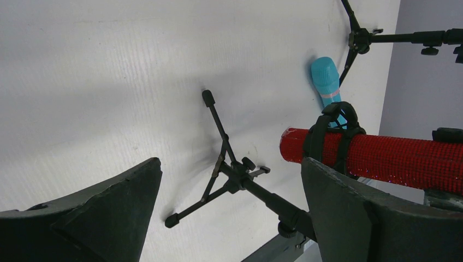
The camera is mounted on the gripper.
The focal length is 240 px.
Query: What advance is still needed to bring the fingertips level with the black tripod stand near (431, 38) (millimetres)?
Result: 276
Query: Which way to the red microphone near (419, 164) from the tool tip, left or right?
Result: right
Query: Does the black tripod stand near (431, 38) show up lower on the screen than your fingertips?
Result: no
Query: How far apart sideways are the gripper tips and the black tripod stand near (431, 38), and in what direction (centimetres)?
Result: 31.4 to the right
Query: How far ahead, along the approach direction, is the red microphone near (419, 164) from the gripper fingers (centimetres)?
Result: 1.4
